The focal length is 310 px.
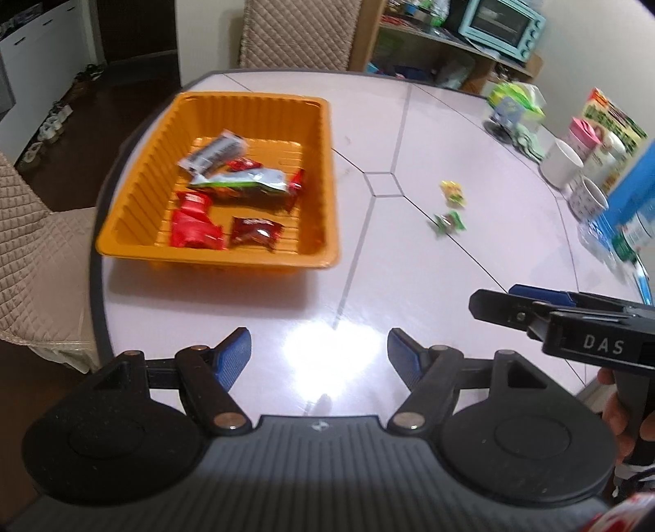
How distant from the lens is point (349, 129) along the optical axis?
18.33 inches

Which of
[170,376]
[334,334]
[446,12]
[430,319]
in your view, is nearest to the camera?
[170,376]

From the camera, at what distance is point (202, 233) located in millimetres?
274

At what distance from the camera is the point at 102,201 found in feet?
1.051

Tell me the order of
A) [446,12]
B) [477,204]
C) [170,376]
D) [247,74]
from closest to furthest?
[170,376] → [477,204] → [247,74] → [446,12]

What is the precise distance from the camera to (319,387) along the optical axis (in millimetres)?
255

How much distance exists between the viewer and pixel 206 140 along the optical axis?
39.7 centimetres

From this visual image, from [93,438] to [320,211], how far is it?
0.259 metres

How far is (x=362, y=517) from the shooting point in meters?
0.035

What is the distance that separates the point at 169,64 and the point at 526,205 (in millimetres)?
2727

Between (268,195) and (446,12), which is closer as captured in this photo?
(268,195)

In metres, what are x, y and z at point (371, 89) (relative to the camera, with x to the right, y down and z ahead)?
(0.110, -0.359, 0.568)

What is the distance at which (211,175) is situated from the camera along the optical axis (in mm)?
359

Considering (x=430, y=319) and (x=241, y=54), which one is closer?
(x=430, y=319)

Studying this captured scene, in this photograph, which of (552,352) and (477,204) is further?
(477,204)

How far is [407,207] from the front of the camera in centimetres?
39.0

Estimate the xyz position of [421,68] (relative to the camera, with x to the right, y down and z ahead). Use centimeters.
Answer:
(53.0, -99.2, 129.7)

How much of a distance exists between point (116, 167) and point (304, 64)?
0.981 m

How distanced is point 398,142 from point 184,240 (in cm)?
37.5

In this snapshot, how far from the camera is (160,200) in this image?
31.2cm

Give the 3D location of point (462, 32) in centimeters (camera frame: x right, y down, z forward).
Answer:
(60.5, -95.7, 91.9)

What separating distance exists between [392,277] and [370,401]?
5.36 inches

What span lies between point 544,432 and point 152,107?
221.0 centimetres
